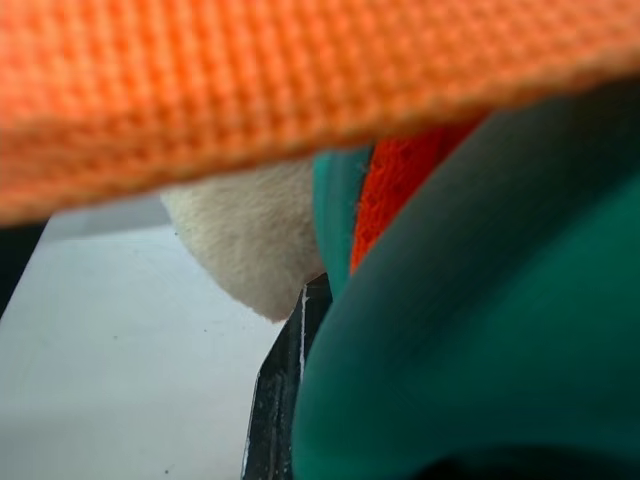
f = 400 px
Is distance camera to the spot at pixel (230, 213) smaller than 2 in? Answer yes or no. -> No.
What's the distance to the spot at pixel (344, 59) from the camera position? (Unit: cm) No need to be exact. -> 5 cm.
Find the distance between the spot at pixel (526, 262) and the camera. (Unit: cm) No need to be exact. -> 6 cm.
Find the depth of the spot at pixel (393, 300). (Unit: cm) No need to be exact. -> 6 cm.
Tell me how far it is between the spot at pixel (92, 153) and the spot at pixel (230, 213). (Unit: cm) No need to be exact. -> 4 cm.
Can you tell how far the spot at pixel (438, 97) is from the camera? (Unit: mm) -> 49 mm.
